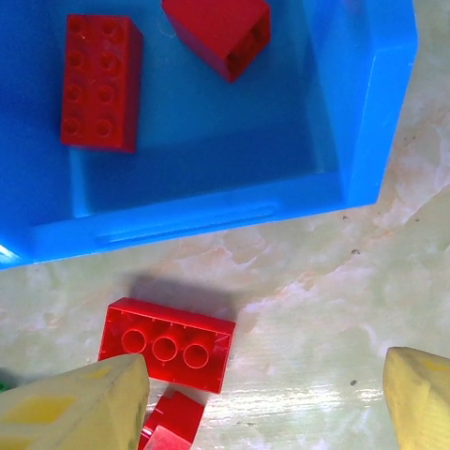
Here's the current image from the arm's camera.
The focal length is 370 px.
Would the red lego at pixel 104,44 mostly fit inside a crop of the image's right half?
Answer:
No.
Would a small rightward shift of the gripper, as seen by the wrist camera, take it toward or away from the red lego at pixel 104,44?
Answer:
Away from.
